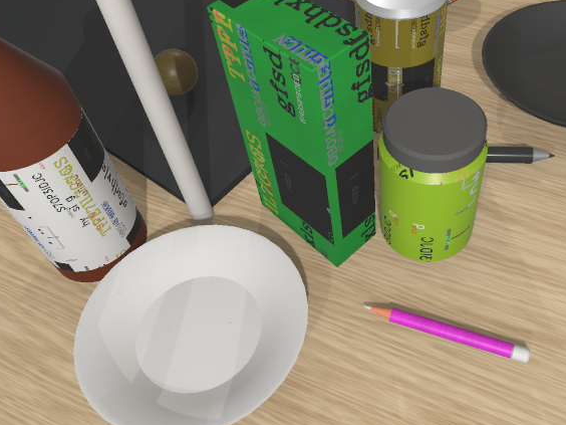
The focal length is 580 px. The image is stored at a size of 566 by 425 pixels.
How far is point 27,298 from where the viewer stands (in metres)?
0.43

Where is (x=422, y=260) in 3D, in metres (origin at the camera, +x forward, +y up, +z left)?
(0.391, -0.033, -0.096)

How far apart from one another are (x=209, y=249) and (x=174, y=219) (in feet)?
0.18

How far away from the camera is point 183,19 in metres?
0.60

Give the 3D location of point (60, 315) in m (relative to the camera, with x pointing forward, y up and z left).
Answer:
(0.417, -0.071, 0.151)

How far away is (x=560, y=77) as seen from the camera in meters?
0.48

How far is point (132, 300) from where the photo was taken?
0.40 m

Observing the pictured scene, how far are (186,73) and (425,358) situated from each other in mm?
309

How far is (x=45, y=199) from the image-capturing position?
35.8cm

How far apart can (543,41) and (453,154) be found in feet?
0.91

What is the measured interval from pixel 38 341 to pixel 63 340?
17 millimetres

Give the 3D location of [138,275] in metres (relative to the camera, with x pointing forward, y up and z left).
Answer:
(0.410, -0.043, 0.098)

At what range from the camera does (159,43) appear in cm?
58.5

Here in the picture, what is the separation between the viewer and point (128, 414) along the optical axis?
348mm

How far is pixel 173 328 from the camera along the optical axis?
1.289 feet

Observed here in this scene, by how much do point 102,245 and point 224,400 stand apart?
0.444 ft

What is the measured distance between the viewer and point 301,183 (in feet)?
1.19
